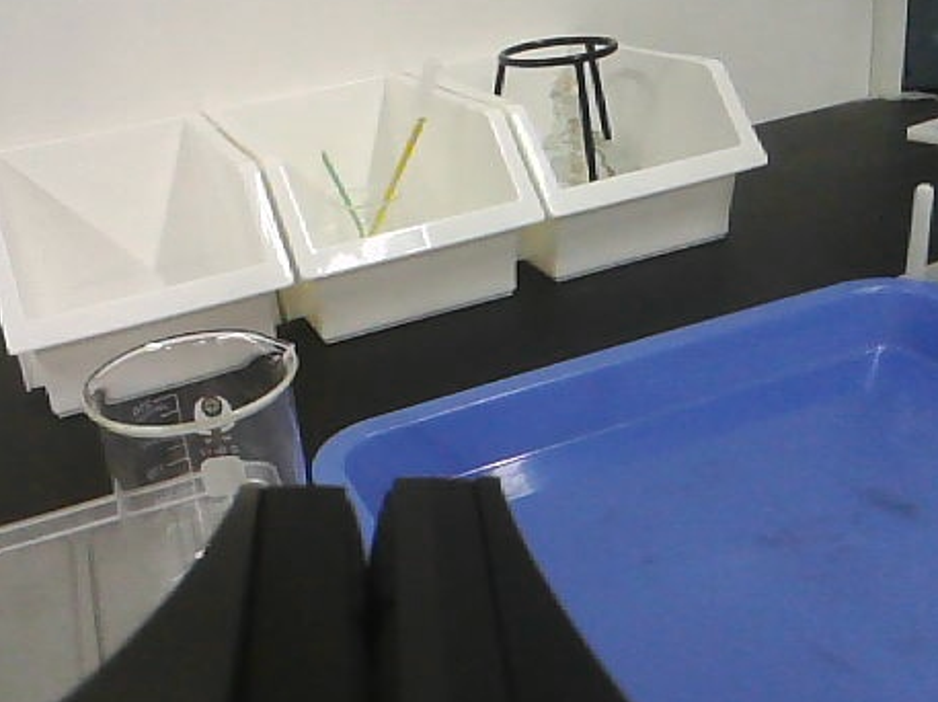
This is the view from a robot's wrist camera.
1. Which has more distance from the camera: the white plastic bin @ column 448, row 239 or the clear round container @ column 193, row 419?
white plastic bin
